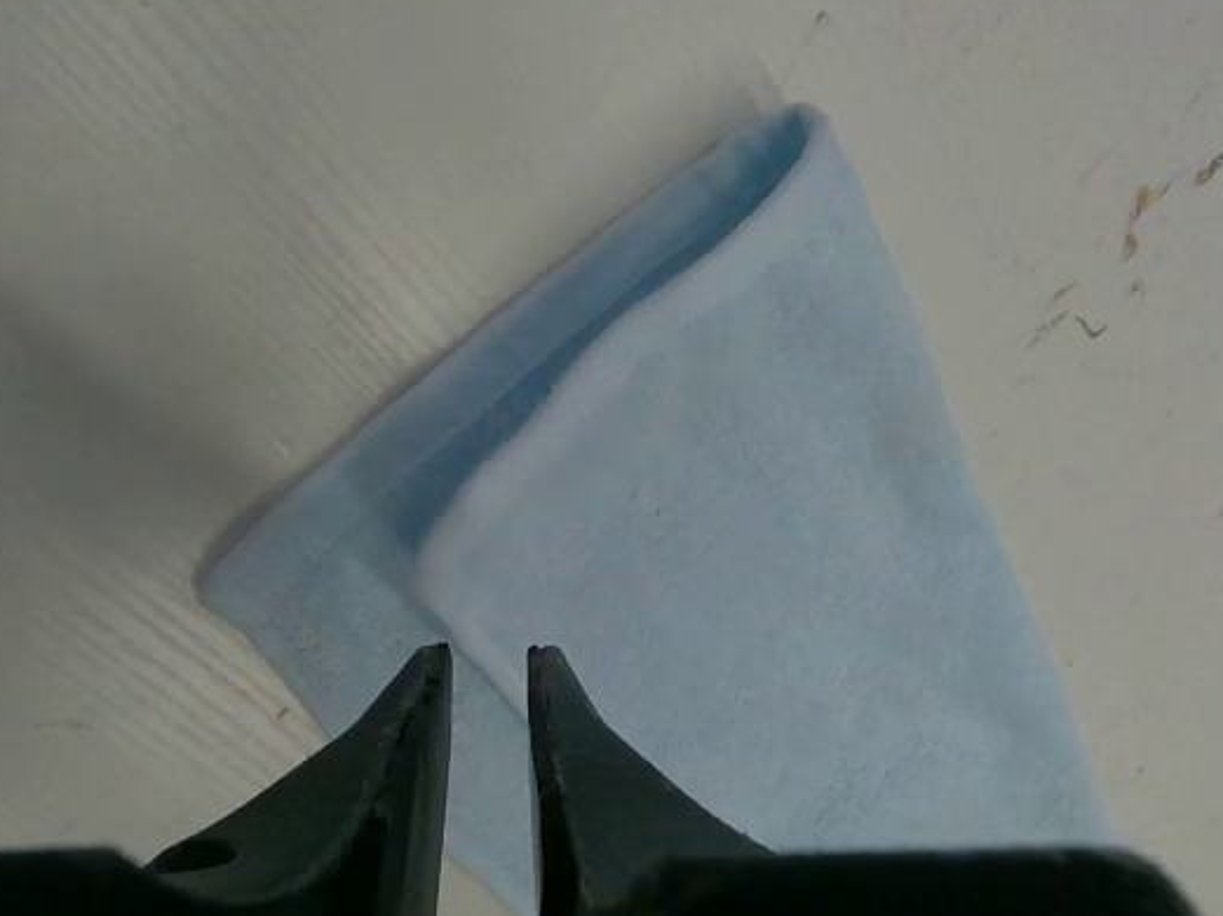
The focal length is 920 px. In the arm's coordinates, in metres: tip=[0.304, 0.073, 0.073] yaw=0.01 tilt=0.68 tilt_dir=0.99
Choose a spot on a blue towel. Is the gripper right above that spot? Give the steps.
Blue towel: at (681, 473)
Going straight down, the gripper lands at: (385, 540)
Error right in the image ≈ 0.078 m
Error up in the image ≈ 0.007 m
Image right, in the arm's axes = (cos(yaw), sin(yaw)) = (cos(0.01), sin(0.01)) = (1.000, 0.010)
Image up, in the arm's axes = (-sin(yaw), cos(yaw)) = (-0.010, 1.000)
Move = error right × image right + error up × image up = 0.078 × (1.000, 0.010) + 0.007 × (-0.010, 1.000) = (0.078, 0.008) m
Target = tip + move = (0.304, 0.073) + (0.078, 0.008) = (0.382, 0.081) m
Length of the move = √(0.078² + 0.008²) = 0.078 m
Lined up (within 0.02 m)? 0.078 ≥ 0.02, so no
